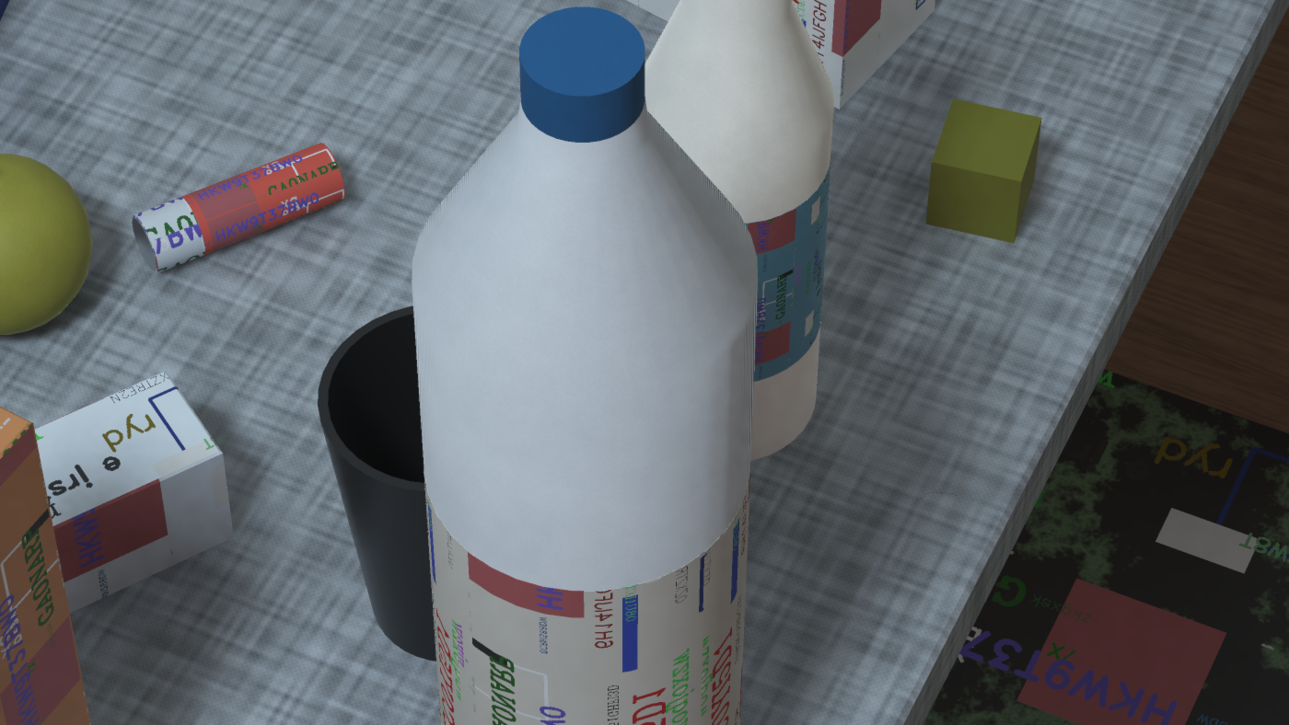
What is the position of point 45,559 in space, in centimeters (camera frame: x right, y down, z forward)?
(-16.0, 5.3, 100.0)

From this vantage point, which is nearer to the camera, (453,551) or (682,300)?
(682,300)

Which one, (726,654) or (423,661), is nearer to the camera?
(726,654)

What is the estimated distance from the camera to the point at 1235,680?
2041 millimetres

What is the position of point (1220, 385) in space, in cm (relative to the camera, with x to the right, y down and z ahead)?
(33.0, 1.3, 214.9)

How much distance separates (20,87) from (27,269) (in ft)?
0.427

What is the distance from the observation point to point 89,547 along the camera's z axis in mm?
1152

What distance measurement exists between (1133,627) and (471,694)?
107.0cm

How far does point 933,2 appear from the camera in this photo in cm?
133.7

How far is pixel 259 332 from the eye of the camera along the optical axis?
124.4 centimetres

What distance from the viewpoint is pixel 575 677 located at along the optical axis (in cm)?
101.3

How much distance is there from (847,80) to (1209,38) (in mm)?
135

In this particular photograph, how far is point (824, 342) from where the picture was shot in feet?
4.075

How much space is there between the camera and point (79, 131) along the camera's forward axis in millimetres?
1303

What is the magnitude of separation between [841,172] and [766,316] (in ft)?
0.484

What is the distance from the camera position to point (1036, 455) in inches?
47.74

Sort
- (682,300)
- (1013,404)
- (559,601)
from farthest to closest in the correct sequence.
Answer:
(1013,404)
(559,601)
(682,300)
